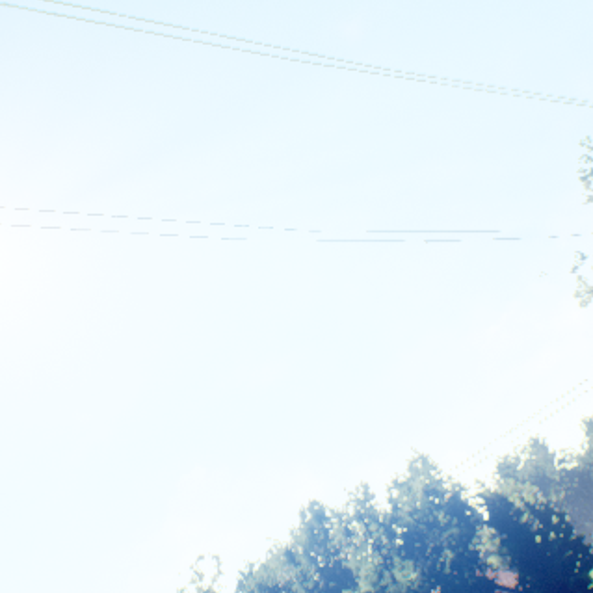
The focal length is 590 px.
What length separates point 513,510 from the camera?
42.0 m

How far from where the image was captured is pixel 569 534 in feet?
172

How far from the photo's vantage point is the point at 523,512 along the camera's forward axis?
137ft

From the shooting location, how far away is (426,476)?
1615 inches

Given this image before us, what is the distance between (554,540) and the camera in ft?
156

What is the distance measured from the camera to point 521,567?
4064 centimetres

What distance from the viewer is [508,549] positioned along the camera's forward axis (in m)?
41.5

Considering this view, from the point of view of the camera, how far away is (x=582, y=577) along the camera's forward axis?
39.4 metres
